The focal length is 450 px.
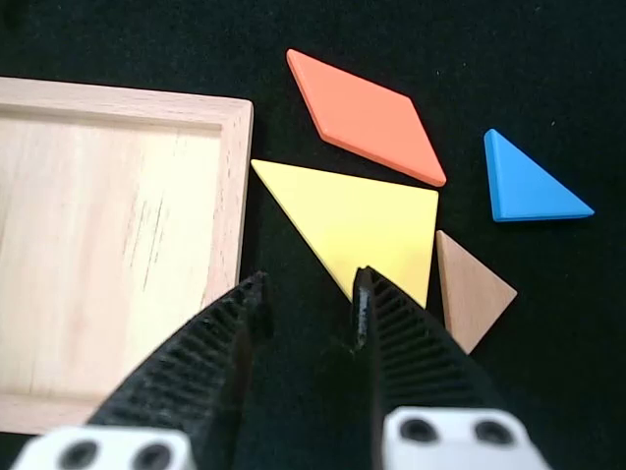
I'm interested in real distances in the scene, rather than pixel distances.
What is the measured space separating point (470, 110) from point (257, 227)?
94 mm

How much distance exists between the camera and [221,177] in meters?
0.161

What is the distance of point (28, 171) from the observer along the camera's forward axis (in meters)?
0.163

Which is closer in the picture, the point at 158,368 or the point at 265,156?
the point at 158,368

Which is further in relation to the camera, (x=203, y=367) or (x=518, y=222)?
(x=518, y=222)

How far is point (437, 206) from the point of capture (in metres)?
0.170

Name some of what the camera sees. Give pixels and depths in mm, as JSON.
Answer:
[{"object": "small blue triangle", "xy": [529, 180], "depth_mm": 163}, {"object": "small brown triangle", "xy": [469, 289], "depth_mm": 159}, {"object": "yellow triangle", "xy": [367, 230], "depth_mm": 160}, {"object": "orange parallelogram", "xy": [365, 116], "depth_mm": 167}]

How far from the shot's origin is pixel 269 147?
0.170 metres

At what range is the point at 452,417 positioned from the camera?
0.081 meters

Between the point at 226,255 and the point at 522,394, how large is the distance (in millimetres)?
117

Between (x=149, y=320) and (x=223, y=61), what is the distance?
0.101 metres

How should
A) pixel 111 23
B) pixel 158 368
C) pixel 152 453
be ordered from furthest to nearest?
1. pixel 111 23
2. pixel 158 368
3. pixel 152 453

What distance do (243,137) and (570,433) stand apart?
159 millimetres

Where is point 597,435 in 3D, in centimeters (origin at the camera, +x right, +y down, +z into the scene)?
(10.3, 7.2, 16.3)

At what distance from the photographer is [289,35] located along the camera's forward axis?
175mm

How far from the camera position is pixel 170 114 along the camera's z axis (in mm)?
163

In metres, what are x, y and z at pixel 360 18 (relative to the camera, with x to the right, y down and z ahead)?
(0.019, -0.086, 0.177)

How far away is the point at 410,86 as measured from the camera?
0.175 m
